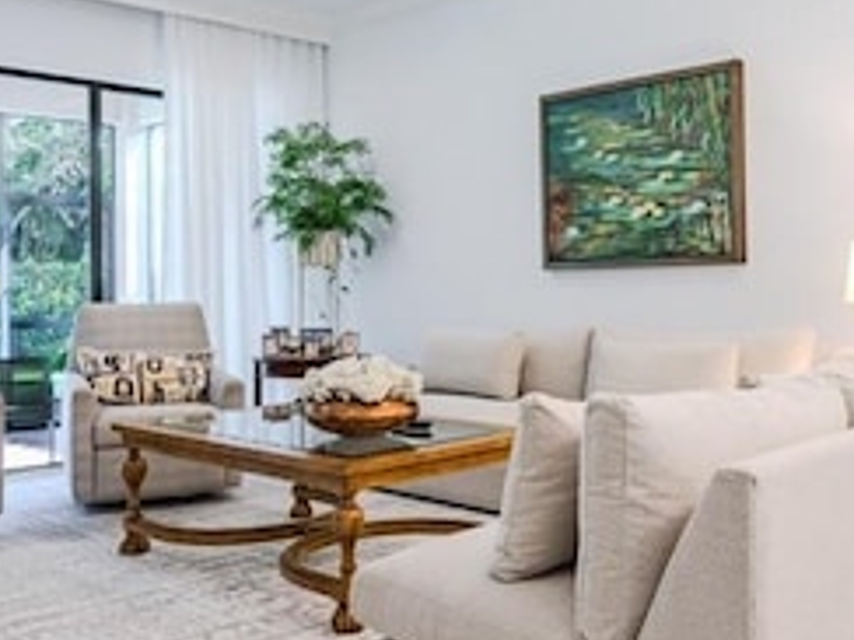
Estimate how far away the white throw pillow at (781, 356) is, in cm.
416.0
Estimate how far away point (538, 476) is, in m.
1.92
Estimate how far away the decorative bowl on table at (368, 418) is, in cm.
335.0
